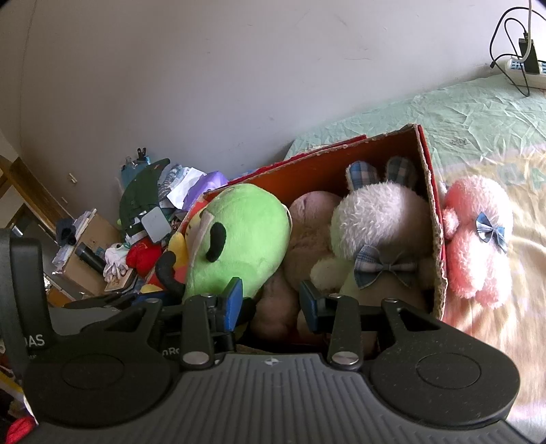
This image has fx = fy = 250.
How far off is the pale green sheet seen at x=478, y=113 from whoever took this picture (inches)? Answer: Close to 11.9 inches.
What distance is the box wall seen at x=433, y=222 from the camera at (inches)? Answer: Around 4.5 inches.
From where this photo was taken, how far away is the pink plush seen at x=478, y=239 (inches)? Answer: Somewhere near 5.9 inches.
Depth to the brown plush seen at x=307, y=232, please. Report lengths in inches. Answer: Looks like 8.9 inches.
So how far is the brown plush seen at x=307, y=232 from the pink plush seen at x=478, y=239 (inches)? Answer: It comes to 5.9 inches.
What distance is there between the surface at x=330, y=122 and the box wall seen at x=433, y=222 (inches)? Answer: Roughly 21.4 inches in a straight line.
